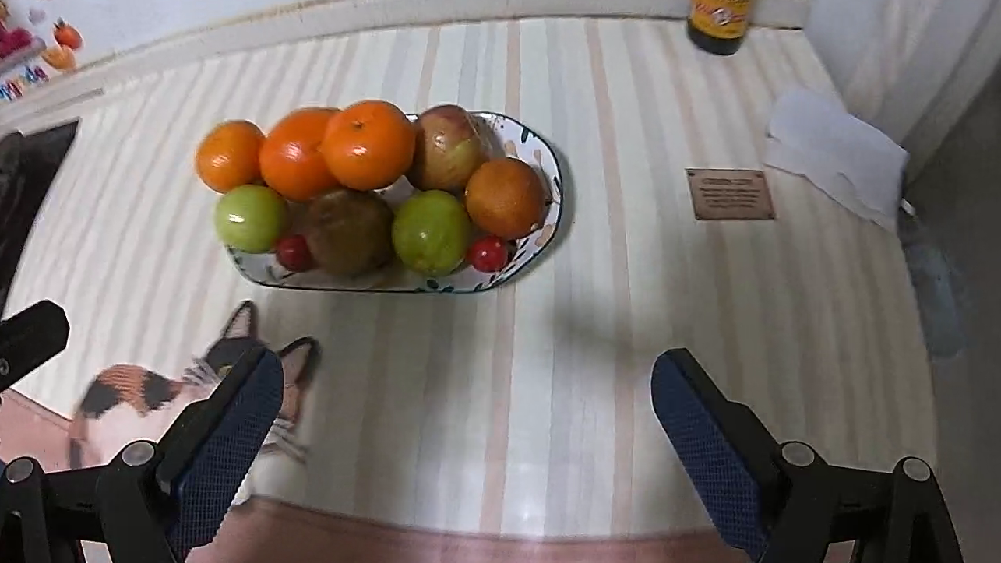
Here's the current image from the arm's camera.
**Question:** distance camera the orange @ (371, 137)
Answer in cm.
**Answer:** 30.0 cm

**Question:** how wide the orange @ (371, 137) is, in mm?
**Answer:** 61 mm

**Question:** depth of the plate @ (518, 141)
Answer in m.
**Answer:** 0.377 m

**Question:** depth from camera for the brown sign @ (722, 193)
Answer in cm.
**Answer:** 35.3 cm

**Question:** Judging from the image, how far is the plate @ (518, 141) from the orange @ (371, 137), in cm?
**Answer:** 12.8 cm

